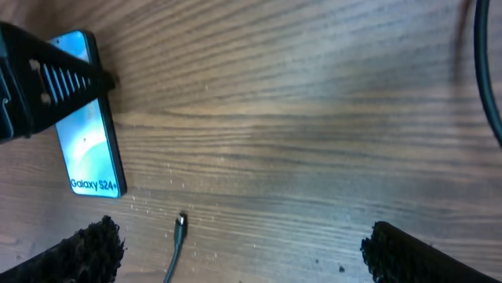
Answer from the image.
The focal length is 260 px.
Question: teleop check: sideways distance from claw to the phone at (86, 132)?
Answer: Looks like 15.7 centimetres left.

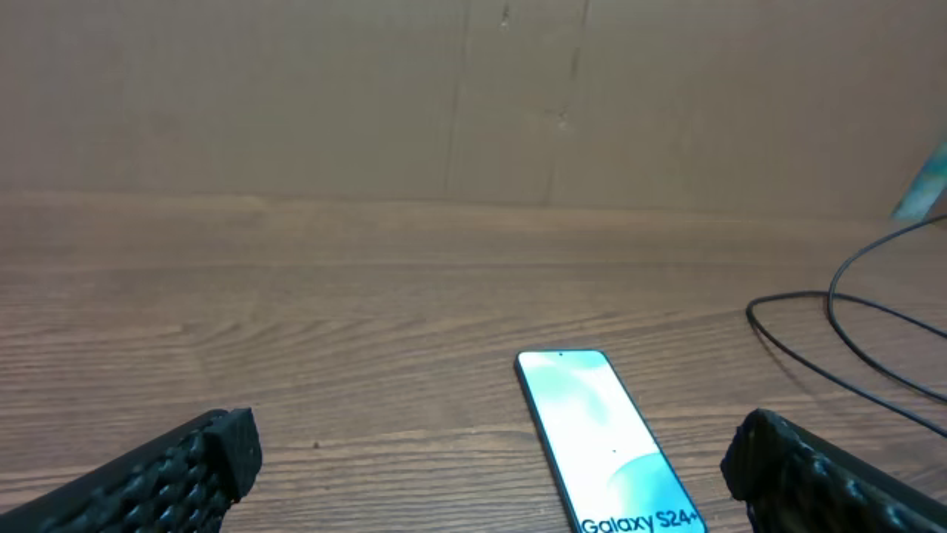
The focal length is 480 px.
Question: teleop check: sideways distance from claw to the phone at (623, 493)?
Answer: Looks like 8.7 centimetres right.

